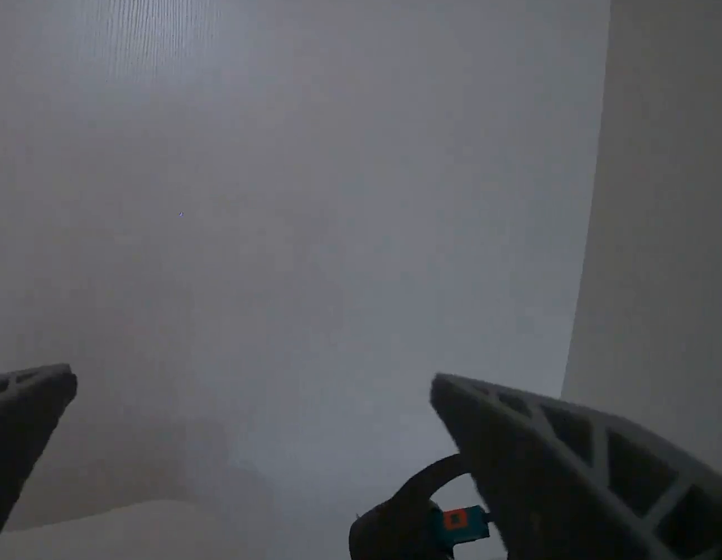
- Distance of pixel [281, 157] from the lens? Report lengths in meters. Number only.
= 0.563
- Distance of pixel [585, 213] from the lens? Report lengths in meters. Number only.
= 0.766
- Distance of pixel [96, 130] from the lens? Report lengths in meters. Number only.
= 0.474
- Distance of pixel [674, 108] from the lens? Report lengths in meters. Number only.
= 0.649
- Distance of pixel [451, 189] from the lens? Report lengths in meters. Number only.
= 0.664
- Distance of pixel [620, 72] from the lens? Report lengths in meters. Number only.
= 0.713
